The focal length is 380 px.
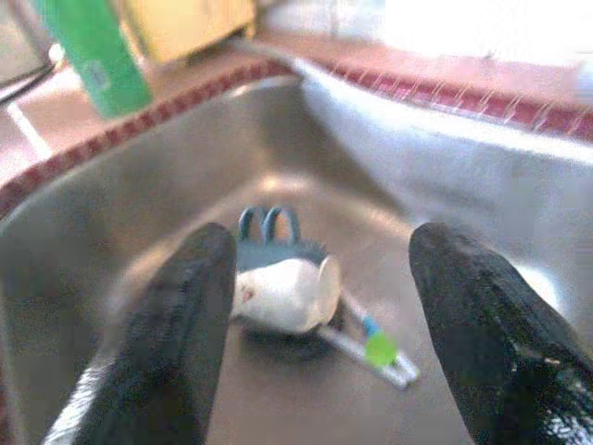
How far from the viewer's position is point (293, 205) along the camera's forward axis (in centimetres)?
46.6

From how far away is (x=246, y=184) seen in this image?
0.468 meters

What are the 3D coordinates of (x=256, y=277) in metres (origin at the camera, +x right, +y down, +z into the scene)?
(-0.033, 0.047, 0.294)

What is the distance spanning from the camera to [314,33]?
45.8cm

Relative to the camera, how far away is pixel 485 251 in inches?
3.09

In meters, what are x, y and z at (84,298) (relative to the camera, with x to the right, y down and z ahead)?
(-0.215, 0.081, 0.374)

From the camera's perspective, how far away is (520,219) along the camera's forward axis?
26.9 centimetres

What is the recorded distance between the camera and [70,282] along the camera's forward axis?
364mm

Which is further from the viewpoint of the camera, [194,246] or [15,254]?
[15,254]

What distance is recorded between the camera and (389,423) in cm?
26.8

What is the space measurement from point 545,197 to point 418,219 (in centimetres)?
13.3

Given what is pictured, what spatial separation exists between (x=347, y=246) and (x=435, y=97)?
0.179 metres

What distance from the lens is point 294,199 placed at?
46.7 centimetres

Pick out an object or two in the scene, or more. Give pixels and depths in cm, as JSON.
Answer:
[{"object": "blue mug", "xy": [282, 289], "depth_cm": 28.4}, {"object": "toothbrush", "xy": [371, 348], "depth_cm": 30.5}]

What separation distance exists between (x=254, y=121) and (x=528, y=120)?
0.280 metres

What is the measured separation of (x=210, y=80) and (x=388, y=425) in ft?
1.233

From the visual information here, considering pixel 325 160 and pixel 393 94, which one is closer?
pixel 393 94
